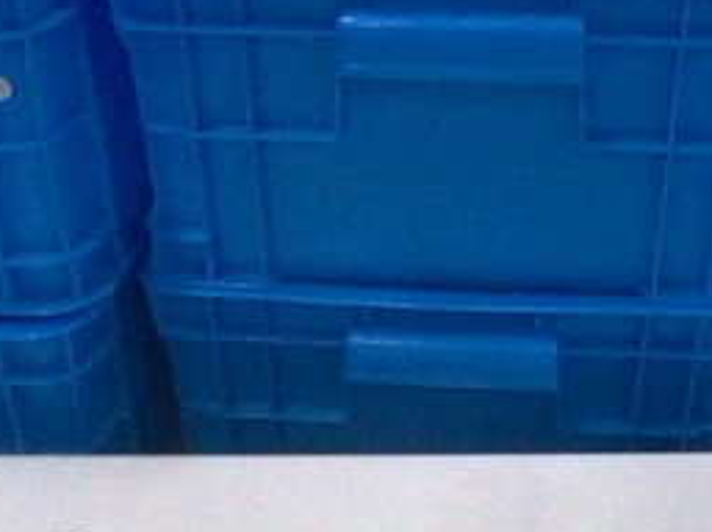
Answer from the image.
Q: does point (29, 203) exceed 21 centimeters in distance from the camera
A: yes
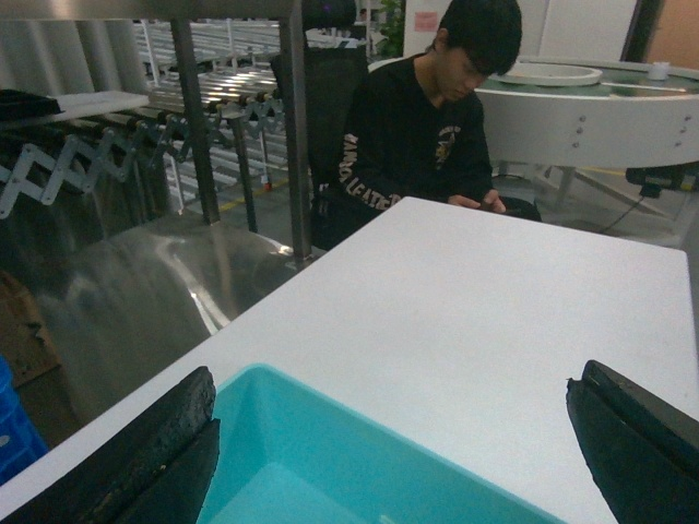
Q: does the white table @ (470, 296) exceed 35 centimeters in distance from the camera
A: yes
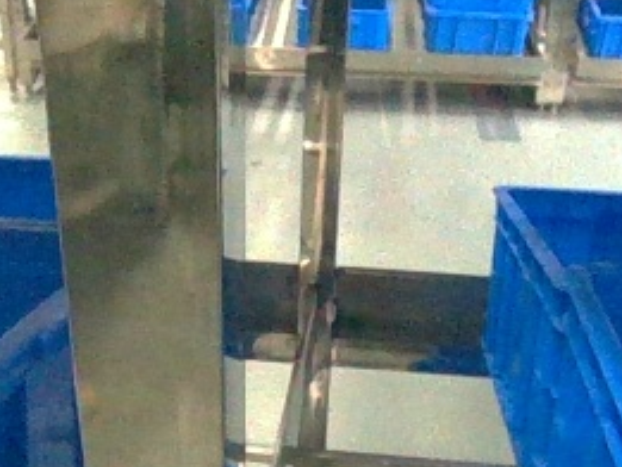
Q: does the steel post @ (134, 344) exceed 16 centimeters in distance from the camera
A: yes
